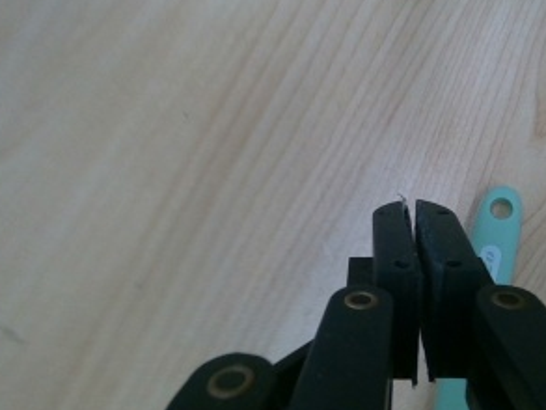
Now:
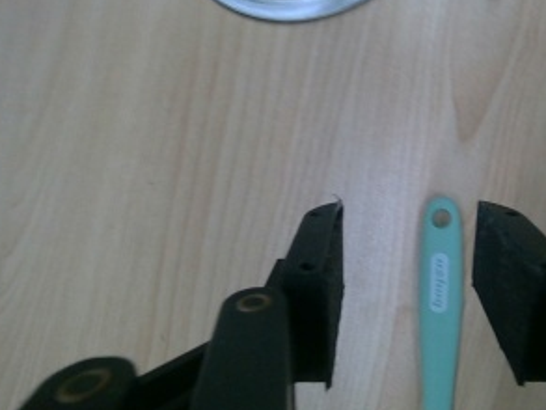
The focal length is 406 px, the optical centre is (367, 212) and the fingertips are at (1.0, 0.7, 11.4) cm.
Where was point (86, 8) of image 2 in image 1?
out of view
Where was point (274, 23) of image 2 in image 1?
out of view
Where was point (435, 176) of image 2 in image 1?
[500, 166]
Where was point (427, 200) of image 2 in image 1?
[487, 190]
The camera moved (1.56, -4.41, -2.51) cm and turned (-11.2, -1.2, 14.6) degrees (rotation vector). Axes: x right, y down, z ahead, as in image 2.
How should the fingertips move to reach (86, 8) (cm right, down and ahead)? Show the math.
In image 1: out of view, so can't triangulate
Depth ≈ 20.6 cm
Right of the camera ≈ -14.4 cm
Down from the camera ≈ -10.5 cm
Offset = (right, down, depth) - fingertips = (-14.4, -10.5, 20.6) - (1.0, 0.7, 11.4) = (-15.4, -11.2, 9.2) cm
If I closed now, would that point be between the fingertips? no
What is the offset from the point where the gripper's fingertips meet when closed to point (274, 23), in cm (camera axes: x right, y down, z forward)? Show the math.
In image 1: out of view, so can't triangulate
Depth ≈ 18.3 cm
Right of the camera = (x - centre x) × depth / focal length = (274 - 367) × 18.3 / 406 = -4.2 cm
Down from the camera = (y - centre y) × depth / focal length = (23 - 212) × 18.3 / 406 = -8.5 cm
Offset = (right, down, depth) - fingertips = (-4.2, -8.5, 18.3) - (1.0, 0.7, 11.4) = (-5.2, -9.2, 6.9) cm
If I closed now, would that point be between the fingertips? no
